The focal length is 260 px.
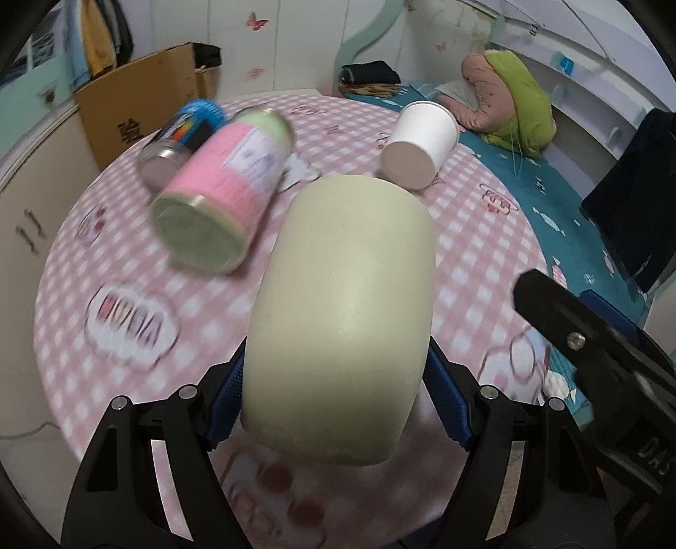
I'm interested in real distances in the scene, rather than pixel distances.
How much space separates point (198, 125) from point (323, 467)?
276 mm

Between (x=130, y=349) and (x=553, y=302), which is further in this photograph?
(x=130, y=349)

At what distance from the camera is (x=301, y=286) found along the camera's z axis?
86 mm

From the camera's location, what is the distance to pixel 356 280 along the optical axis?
8.6 centimetres

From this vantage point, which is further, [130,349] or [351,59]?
[351,59]

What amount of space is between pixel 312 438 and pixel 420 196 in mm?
223

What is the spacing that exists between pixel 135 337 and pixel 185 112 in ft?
0.686

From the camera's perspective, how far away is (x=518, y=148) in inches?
40.31

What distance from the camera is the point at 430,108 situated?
22.1cm

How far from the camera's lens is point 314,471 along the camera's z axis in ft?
0.332

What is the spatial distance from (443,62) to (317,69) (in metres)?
0.921

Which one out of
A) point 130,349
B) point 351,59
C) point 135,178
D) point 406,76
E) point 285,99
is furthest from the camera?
point 406,76

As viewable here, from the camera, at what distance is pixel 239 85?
1.186 m

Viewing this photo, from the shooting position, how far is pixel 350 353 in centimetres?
7.6

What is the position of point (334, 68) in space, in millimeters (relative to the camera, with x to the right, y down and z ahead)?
(-29, -1286, 1271)

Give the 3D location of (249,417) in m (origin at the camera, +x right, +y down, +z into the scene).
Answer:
(-0.031, 0.051, 0.077)

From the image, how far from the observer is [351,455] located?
0.239 feet

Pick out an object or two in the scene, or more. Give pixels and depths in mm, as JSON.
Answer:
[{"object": "blue can", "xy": [181, 139], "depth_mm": 164}, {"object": "pale yellow-green cup", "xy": [344, 313], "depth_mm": 81}, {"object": "pink checked table", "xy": [127, 262], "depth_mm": 159}, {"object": "pink-and-green can", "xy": [224, 186], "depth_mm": 125}]
